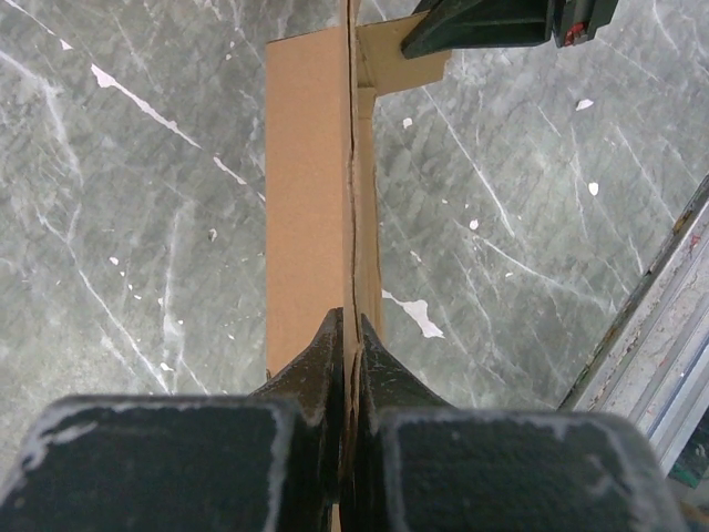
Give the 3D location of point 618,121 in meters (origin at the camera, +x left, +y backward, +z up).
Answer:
(-0.221, -0.357, 0.123)

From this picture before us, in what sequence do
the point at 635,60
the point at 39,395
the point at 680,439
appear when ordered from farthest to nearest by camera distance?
the point at 635,60
the point at 680,439
the point at 39,395

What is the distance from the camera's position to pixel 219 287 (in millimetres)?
308

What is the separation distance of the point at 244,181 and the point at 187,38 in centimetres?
12.0

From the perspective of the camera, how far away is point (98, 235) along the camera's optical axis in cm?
30.3

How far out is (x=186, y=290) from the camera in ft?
1.002

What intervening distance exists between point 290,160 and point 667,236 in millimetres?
316

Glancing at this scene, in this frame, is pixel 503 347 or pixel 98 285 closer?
pixel 98 285

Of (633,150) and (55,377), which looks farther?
(633,150)

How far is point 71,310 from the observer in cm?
29.6

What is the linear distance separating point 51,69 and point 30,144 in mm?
58

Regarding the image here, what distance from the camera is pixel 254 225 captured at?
316 mm

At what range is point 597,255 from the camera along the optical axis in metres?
0.342

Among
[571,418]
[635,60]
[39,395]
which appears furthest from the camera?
[635,60]

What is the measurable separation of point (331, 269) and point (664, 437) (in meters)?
0.302

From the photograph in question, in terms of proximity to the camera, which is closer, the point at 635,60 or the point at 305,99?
the point at 305,99

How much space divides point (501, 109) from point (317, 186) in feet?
0.664

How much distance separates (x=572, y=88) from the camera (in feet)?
1.166

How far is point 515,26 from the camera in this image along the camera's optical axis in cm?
23.3

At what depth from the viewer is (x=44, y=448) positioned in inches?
1.43

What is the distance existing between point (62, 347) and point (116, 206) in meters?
0.103

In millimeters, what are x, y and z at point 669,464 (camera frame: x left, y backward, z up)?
(-241, -327, -150)

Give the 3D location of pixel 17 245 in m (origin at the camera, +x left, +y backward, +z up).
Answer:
(0.233, -0.297, 0.016)
